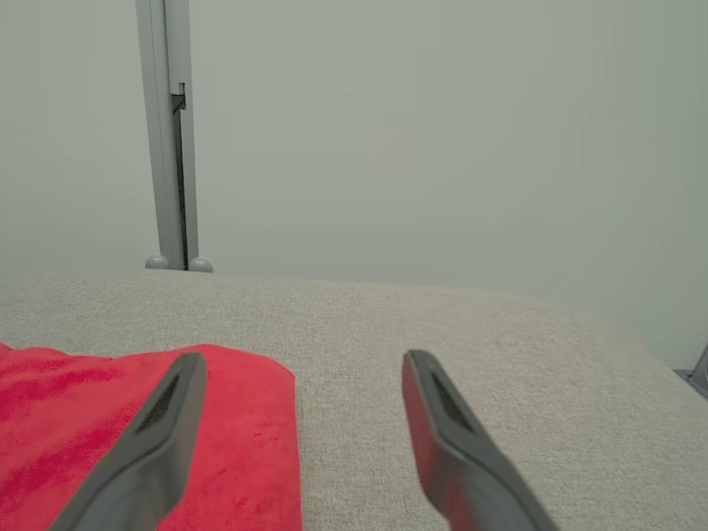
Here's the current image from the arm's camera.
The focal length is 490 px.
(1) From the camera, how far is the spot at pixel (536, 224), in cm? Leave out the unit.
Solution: 83.3
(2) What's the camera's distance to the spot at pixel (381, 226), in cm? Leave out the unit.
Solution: 80.7
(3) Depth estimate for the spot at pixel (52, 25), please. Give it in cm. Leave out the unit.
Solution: 64.6
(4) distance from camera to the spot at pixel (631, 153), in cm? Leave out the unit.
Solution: 80.3
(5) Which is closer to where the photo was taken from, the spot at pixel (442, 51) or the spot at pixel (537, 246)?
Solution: spot at pixel (442, 51)
